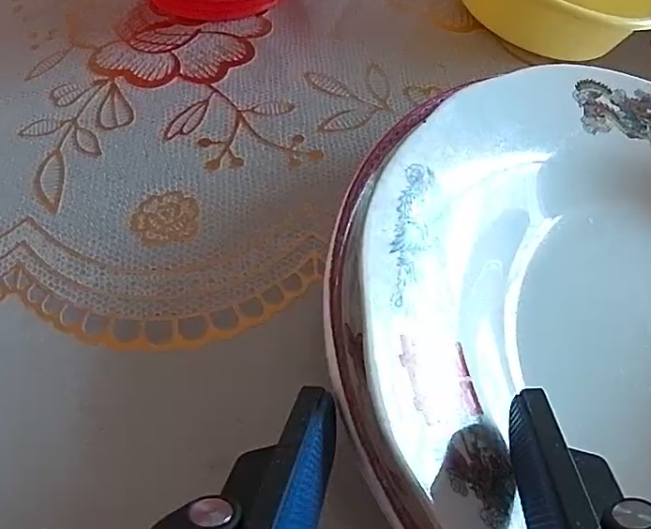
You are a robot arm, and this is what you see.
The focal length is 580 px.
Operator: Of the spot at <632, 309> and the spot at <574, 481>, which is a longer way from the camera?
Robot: the spot at <632, 309>
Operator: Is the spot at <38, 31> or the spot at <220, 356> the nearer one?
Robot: the spot at <220, 356>
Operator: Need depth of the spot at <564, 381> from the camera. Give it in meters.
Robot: 0.151 m
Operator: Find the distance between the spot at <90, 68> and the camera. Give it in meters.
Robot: 0.210 m
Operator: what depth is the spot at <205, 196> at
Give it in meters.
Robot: 0.184 m
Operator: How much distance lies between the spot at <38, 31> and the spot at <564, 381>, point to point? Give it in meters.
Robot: 0.250 m
